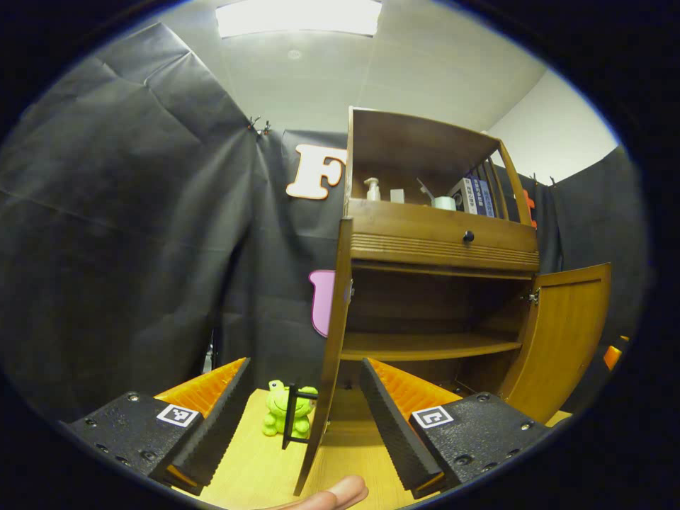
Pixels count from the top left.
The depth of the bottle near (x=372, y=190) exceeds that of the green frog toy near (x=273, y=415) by 28.7 cm.
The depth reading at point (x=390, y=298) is 79.8 cm.
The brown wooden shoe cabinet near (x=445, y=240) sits 46.9 cm from the camera.
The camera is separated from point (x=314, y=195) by 90.3 cm.
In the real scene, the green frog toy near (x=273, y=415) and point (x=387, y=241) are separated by 61.2 cm, point to point.
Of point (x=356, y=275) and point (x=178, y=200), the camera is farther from point (x=356, y=275).
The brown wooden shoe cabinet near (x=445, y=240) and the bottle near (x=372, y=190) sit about 37.8 cm from each other.
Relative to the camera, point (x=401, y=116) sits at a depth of 60.8 cm.
